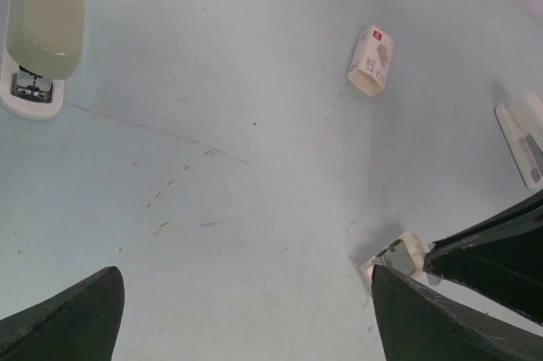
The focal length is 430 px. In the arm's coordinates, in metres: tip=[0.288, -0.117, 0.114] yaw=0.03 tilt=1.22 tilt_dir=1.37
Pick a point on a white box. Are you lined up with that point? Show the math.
White box: at (374, 50)
Where the gripper would land if it went straight down: (147, 303)
Error right in the picture ≈ 0.175 m
Error up in the picture ≈ 0.218 m
Picture right, in the arm's axes = (cos(yaw), sin(yaw)) = (cos(0.03), sin(0.03)) = (1.000, 0.030)
Picture up, in the arm's axes = (-sin(yaw), cos(yaw)) = (-0.030, 1.000)
Move = error right × picture right + error up × picture up = 0.175 × (1.000, 0.030) + 0.218 × (-0.030, 1.000) = (0.168, 0.223) m
Goal = tip + move = (0.288, -0.117) + (0.168, 0.223) = (0.456, 0.106) m
Length of the move = √(0.168² + 0.223²) = 0.279 m
Lined up (within 0.02 m)? 0.279 ≥ 0.02, so no
